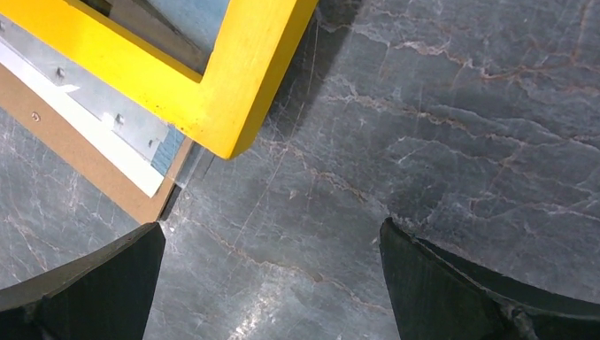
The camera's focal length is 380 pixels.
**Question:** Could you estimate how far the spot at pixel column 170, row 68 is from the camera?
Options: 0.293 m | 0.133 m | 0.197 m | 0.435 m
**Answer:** 0.133 m

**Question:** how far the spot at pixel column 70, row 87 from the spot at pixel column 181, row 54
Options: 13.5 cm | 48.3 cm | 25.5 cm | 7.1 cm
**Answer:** 7.1 cm

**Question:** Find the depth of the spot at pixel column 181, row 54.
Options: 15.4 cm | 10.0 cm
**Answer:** 15.4 cm

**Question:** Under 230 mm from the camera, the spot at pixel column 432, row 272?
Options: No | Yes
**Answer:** Yes

